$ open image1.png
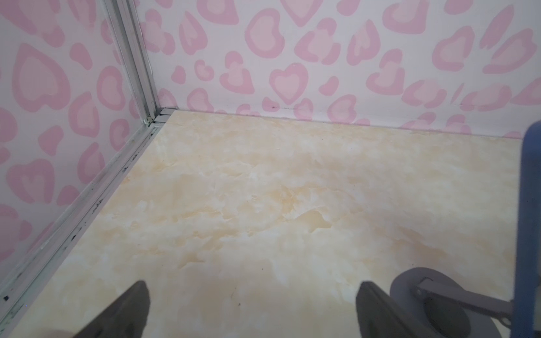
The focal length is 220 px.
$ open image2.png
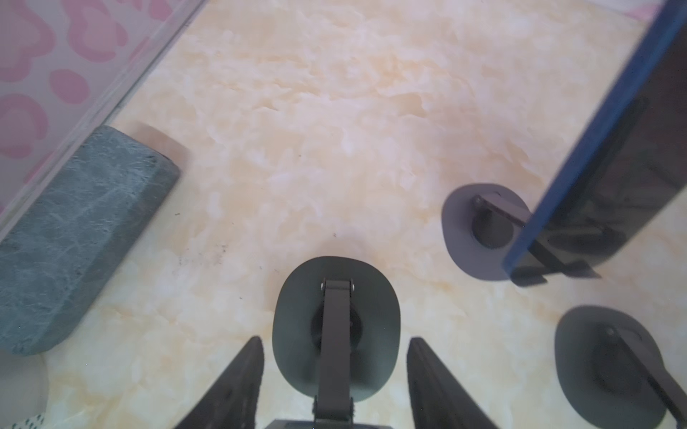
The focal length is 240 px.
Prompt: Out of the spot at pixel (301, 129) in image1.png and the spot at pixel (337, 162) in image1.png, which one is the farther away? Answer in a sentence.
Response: The spot at pixel (301, 129) in image1.png, it's more distant.

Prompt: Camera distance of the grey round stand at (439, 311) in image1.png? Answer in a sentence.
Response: The grey round stand at (439, 311) in image1.png sits about 208 millimetres away.

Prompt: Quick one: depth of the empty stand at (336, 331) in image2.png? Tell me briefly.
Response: Roughly 126 millimetres.

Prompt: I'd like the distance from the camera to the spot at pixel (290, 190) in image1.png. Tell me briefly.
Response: Estimated at 306 millimetres.

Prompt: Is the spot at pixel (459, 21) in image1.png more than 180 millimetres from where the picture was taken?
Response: yes

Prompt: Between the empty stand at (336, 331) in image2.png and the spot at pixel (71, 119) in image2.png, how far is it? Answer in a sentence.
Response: It's about 387 millimetres.

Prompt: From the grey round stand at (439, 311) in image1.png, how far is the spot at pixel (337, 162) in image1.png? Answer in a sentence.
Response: I'd say 200 millimetres.

